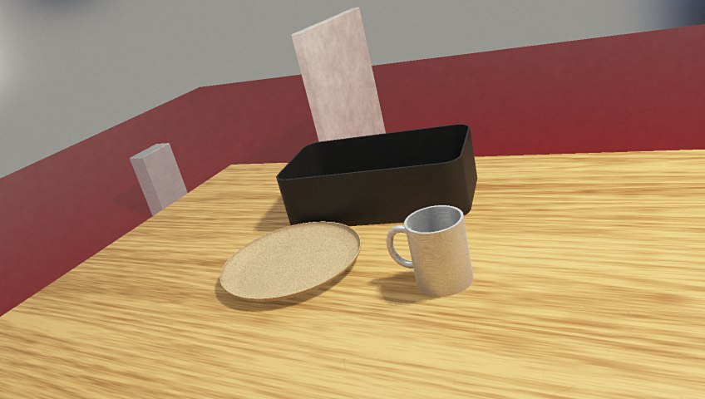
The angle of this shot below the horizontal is 23°.
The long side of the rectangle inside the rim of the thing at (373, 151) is 32 cm.
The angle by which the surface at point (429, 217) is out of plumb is 0°.
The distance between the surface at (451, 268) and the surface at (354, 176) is 28 cm.
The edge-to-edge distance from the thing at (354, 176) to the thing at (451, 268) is 14 cm.
